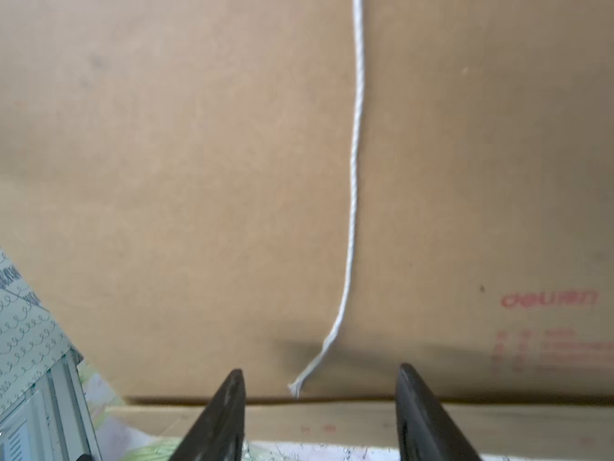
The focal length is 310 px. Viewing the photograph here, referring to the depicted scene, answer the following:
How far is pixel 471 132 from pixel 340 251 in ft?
0.135

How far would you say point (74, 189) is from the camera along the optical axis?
9.0cm

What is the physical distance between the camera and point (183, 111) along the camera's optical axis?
7.2 cm

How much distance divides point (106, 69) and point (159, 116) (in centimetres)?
1.5

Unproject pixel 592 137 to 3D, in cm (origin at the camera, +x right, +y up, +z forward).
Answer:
(5.7, 1.7, 5.8)

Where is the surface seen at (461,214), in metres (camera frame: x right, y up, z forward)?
(0.036, 0.004, 0.072)

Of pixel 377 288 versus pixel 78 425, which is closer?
pixel 377 288

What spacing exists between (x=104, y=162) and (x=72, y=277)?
48 mm

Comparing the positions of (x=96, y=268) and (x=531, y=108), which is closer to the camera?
(x=531, y=108)

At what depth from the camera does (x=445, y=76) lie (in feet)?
0.190

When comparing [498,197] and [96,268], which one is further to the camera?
[96,268]

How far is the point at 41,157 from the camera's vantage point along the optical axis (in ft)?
0.283

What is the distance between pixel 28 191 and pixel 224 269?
0.201ft

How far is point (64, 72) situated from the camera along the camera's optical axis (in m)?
0.073

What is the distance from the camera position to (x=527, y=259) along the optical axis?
2.89 inches

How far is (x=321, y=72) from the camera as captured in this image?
61mm

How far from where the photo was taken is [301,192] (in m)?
0.077
